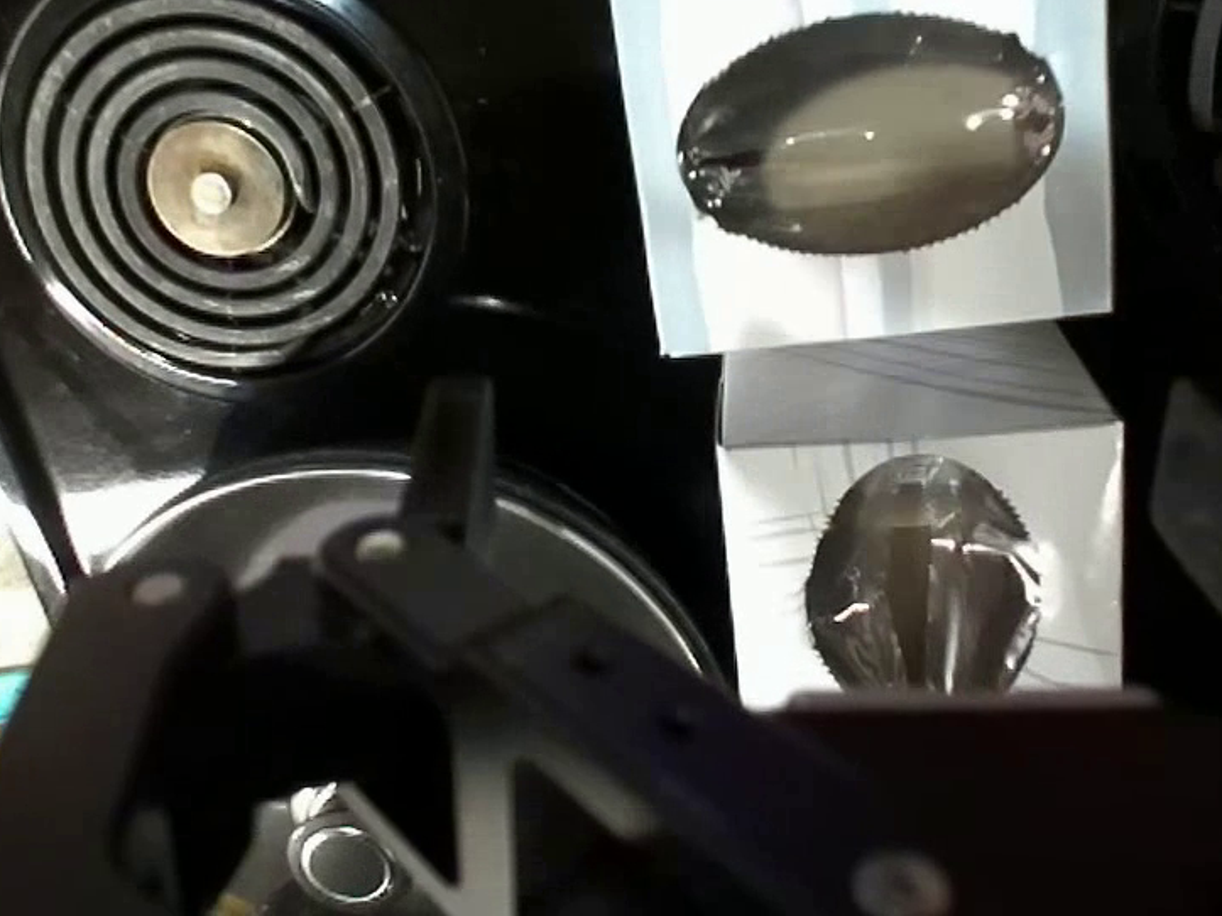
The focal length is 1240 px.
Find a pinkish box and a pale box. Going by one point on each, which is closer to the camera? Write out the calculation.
Pinkish box: at (867, 132), depth ≈ 31.8 cm
Pale box: at (928, 551), depth ≈ 35.9 cm
Comparison: 31.8 < 35.9
Answer: pinkish box
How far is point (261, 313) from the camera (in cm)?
48.8
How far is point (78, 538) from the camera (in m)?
0.55
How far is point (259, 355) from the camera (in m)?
0.50
